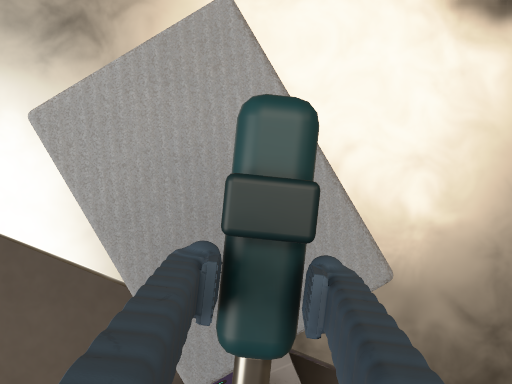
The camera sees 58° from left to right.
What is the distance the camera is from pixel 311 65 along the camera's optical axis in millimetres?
505

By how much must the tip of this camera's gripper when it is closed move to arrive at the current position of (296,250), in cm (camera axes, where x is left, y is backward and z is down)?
(-2.3, -0.1, -2.3)

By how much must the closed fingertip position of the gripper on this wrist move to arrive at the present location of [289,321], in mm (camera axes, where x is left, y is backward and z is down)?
(-18, -3, 23)

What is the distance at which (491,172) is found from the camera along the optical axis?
0.503m

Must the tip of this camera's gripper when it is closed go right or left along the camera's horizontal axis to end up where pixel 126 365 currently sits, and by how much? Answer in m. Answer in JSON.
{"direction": "left", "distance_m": 0.038}

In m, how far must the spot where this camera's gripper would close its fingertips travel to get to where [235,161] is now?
0.084

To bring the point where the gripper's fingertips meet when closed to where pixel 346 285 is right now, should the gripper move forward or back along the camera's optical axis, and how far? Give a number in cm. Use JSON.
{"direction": "back", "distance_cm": 4.3}

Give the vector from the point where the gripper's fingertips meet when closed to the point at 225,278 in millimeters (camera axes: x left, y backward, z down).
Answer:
(24, -6, -4)

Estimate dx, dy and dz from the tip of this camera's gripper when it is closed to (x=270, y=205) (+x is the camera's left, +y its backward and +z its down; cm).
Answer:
(-0.5, 1.6, -5.3)

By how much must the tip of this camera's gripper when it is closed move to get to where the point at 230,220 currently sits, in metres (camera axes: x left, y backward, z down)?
(0.020, 0.015, -0.044)

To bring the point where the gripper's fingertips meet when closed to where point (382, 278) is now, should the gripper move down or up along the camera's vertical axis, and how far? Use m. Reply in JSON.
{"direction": "down", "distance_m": 0.031}

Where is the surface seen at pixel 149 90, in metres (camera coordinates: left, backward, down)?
(0.114, -0.491, -0.109)

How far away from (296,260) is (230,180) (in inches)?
2.72

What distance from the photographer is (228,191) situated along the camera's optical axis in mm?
282

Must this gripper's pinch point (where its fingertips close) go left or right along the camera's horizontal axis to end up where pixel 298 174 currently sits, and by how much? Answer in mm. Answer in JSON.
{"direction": "right", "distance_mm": 24}

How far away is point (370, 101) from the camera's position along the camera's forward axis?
50.4 centimetres

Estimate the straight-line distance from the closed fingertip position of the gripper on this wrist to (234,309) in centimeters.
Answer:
2.3

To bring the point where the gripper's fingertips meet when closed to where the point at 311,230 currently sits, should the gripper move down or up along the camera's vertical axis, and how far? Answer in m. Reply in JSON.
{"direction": "up", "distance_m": 0.038}

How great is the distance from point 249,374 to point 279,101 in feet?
0.603

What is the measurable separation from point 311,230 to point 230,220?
5.0cm
